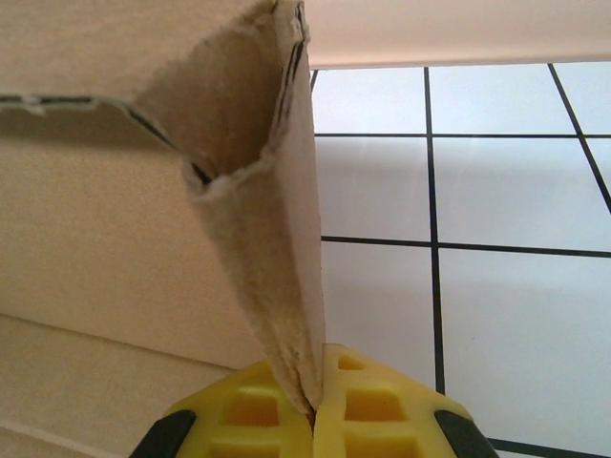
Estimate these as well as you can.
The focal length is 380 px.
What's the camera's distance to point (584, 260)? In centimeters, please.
19.8 cm
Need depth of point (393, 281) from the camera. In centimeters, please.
20.5 cm
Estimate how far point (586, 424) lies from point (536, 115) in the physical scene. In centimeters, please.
21.2 cm
